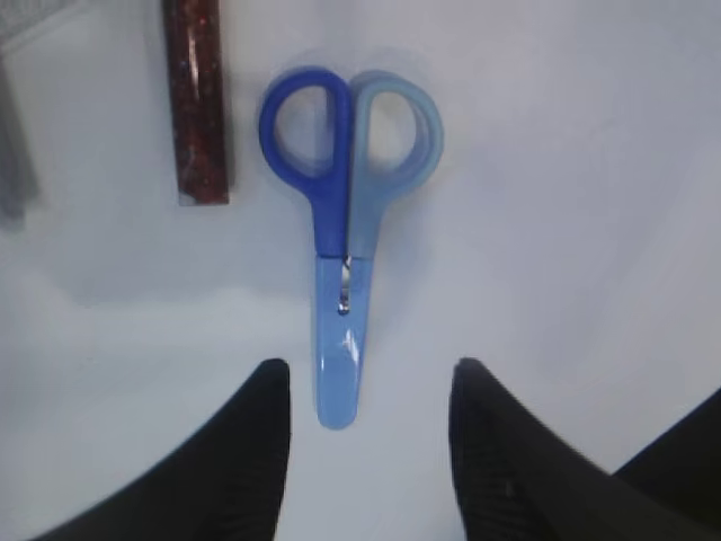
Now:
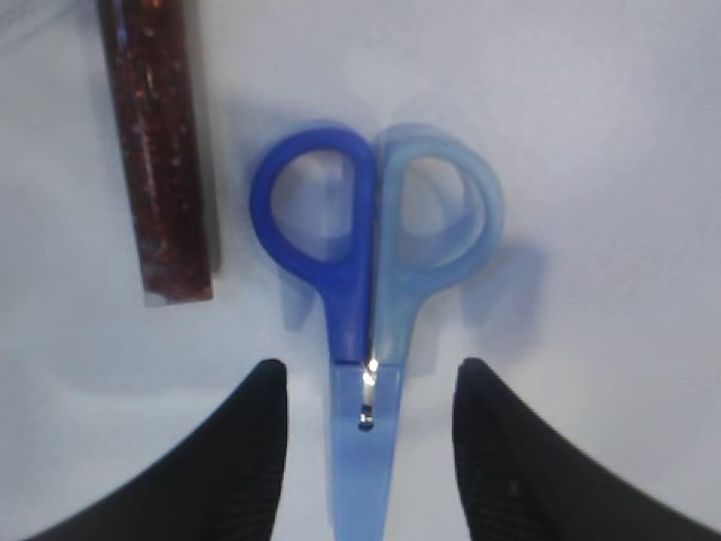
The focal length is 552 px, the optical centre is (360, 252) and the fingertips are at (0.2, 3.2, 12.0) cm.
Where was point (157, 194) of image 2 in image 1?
[193, 114]
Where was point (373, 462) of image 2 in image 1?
[349, 340]
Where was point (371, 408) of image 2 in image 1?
[347, 298]
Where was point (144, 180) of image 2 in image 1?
[185, 103]
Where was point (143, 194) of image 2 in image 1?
[183, 113]
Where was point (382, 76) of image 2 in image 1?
[355, 33]
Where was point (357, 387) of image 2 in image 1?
[337, 276]
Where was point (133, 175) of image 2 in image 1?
[176, 99]
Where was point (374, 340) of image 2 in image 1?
[350, 239]
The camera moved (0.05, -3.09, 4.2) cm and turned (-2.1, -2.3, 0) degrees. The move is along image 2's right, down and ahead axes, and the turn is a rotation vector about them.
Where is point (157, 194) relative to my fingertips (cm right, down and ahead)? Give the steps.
Same point in image 1: (193, 114)
Lens distortion: small
Corrected for the turn = (193, 114) rotated by (2.1, 2.3, 0) degrees = (215, 94)
Parallax in y = 94 − 194 = -100 px
Pixels from centre = 94 − 252 = -158 px
Depth = (focal length × move down − pixels from centre × move ahead) / parallax = (552 × (-3.09) − (-158) × 4.2) / (-100) = (-1705.68 − (-663.6)) / (-100) = -1042.08 / (-100) = 10.4 cm
Right of the camera = (x − centre x) × depth / focal length = (157 − 360) × 10.4 / 552 = -3.8 cm
Down from the camera = (y − centre y) × depth / focal length = (194 − 252) × 10.4 / 552 = -1.1 cm
From the fingertips = (right, down, depth) − fingertips = (-3.8, -1.1, 10.4) − (0.2, 3.2, 12.0) = (-4.0, -4.3, -1.6) cm
Would the fingertips close on that exact spot? no
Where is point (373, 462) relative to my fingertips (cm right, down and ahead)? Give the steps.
Same point in image 1: (349, 340)
Lens distortion: small
Corrected for the turn = (349, 340) rotated by (2.1, 2.3, 0) degrees = (371, 319)
Parallax in y = 319 − 462 = -143 px
Pixels from centre = 319 − 252 = 67 px
Depth = (focal length × move down − pixels from centre × move ahead) / parallax = (552 × (-3.09) − 67 × 4.2) / (-143) = (-1705.68 − 281.4) / (-143) = -1987.08 / (-143) = 13.9 cm
Right of the camera = (x − centre x) × depth / focal length = (373 − 360) × 13.9 / 552 = 0.3 cm
Down from the camera = (y − centre y) × depth / focal length = (462 − 252) × 13.9 / 552 = 5.3 cm
From the fingertips = (right, down, depth) − fingertips = (0.3, 5.3, 13.9) − (0.2, 3.2, 12.0) = (0.1, 2.1, 1.9) cm
Would the fingertips close on that exact spot? no
